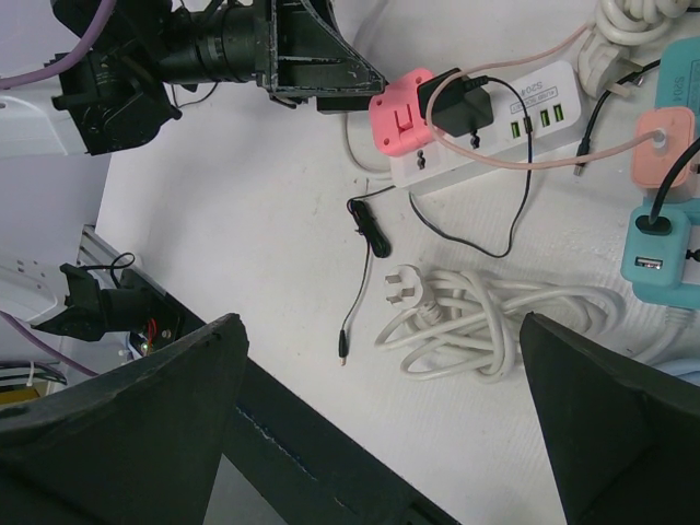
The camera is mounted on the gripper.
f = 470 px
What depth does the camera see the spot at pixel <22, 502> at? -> 62 millimetres.
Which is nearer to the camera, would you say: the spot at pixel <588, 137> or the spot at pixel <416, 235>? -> The spot at pixel <588, 137>.
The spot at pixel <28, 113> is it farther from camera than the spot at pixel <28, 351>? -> No.
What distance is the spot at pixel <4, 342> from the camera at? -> 908 millimetres.
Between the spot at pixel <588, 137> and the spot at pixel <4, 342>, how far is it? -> 1017 millimetres.
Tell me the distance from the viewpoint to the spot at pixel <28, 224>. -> 875 millimetres.
